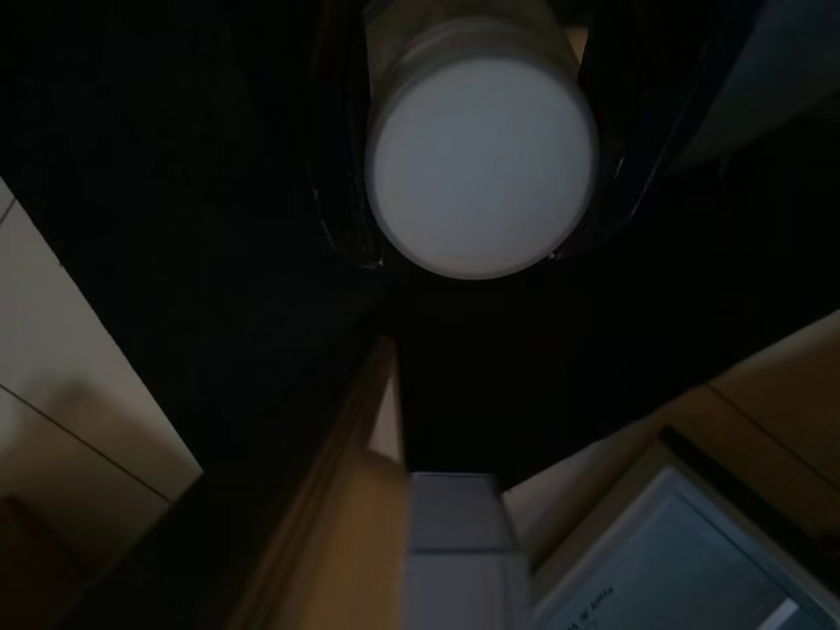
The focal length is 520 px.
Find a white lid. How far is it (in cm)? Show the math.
Location: (482, 150)
Edges: (368, 168), (593, 168)
Span in pixels = 593 − 368 = 225 px
Physical span ≈ 3.1 cm
Distance from the camera = focal length × physical span ÷ span in pixels = 520 × 3.1 ÷ 225 = 7.2 cm
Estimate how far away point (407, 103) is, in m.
0.067
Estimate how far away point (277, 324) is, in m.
0.665
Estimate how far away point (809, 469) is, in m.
0.726
